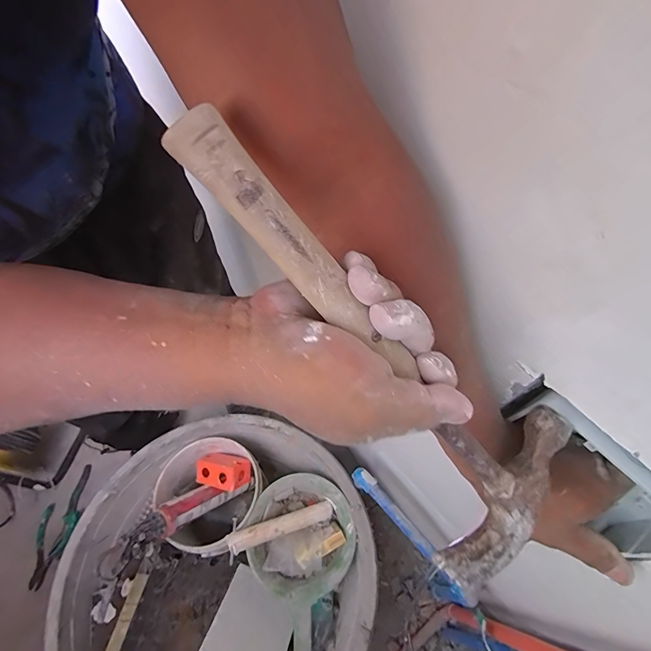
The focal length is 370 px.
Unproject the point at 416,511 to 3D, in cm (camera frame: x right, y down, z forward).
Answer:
(18.2, 37.3, 75.0)

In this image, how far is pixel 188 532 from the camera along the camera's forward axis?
81.8cm

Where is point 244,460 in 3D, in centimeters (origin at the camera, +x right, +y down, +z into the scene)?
(-17.1, 28.7, 79.3)

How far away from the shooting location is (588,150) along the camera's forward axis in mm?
154

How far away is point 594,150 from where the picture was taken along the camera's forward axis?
0.15m

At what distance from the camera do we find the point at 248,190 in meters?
0.15

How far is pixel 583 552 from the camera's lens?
265 millimetres

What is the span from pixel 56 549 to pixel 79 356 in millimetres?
1003

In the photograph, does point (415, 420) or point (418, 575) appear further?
point (418, 575)

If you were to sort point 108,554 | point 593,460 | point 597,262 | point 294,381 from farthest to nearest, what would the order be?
1. point 108,554
2. point 593,460
3. point 597,262
4. point 294,381

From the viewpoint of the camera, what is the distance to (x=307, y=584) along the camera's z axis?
0.68 m

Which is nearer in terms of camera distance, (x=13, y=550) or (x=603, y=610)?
(x=603, y=610)

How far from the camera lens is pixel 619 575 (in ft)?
0.86

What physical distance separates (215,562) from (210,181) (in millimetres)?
838

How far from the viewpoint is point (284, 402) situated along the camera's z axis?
160mm

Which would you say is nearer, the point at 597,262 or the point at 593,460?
the point at 597,262

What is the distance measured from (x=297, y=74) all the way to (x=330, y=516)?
0.79 m

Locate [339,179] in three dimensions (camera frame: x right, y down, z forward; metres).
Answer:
(0.007, -0.074, 0.190)

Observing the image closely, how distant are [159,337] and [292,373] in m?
0.07

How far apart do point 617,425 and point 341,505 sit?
1.975ft

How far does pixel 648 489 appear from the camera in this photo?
218 mm

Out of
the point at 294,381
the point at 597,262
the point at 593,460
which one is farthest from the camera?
the point at 593,460

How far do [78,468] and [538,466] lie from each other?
1127 mm
